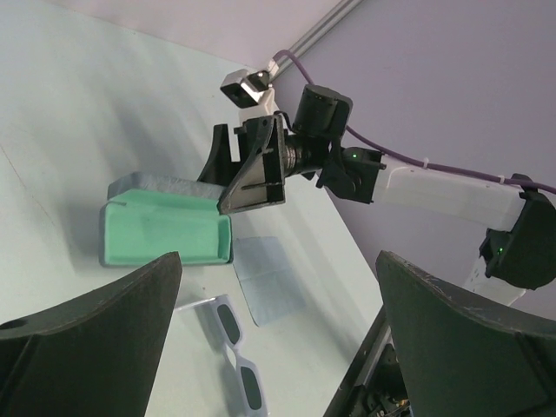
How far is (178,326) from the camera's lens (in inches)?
15.03

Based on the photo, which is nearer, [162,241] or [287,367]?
[162,241]

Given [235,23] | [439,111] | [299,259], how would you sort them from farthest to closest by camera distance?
[439,111]
[235,23]
[299,259]

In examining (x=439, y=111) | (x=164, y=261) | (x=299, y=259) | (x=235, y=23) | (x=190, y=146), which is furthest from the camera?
(x=439, y=111)

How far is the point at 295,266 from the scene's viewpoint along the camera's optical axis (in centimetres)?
62.1

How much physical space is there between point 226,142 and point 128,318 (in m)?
0.36

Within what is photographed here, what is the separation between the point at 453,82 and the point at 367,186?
0.51 meters

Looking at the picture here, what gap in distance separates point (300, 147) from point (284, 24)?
51.8 centimetres

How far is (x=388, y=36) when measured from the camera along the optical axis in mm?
825

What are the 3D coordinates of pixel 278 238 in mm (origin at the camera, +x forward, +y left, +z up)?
(622, 5, -50)

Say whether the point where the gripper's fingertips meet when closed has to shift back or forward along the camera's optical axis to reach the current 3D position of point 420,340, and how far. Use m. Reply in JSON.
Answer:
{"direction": "back", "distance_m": 0.047}

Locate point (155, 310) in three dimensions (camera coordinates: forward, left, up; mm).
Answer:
(119, 44, -35)

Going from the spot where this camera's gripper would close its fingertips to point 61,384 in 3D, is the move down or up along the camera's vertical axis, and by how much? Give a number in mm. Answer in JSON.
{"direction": "down", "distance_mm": 18}

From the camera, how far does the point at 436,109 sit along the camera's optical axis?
80.5 centimetres

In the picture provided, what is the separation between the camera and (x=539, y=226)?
403 mm

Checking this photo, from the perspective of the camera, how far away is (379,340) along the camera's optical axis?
2.371 feet

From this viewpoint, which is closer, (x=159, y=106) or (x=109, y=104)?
(x=109, y=104)

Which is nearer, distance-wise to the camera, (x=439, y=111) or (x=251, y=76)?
(x=251, y=76)

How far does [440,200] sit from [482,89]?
0.47 meters

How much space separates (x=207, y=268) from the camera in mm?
457

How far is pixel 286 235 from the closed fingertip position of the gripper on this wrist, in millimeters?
498

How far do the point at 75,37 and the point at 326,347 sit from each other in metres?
0.61

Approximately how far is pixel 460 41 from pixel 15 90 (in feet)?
2.75

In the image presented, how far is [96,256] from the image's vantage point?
348 millimetres

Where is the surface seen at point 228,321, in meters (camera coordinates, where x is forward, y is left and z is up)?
(0.407, 0.064, -0.132)

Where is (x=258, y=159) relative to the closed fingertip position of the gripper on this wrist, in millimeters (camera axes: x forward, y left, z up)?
(225, 23, 75)

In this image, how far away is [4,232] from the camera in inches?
11.65
